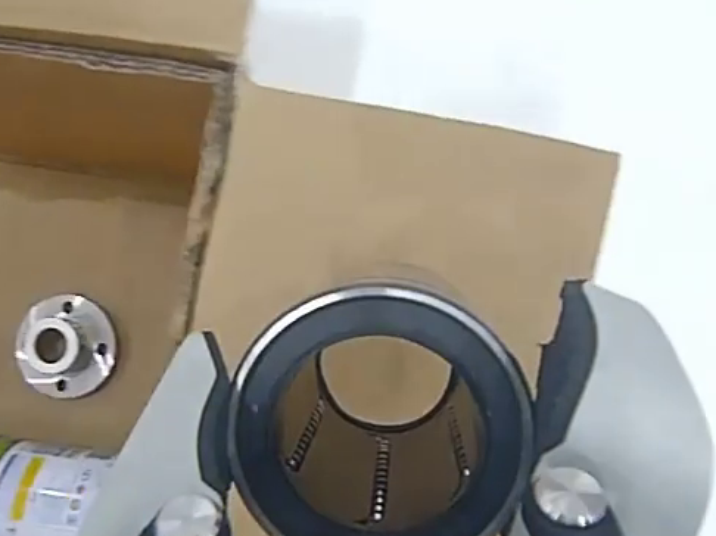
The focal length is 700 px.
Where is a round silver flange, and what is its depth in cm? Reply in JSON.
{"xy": [64, 339], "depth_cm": 37.6}
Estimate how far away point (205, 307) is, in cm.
22.3
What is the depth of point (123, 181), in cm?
38.0
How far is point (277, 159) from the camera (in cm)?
22.1
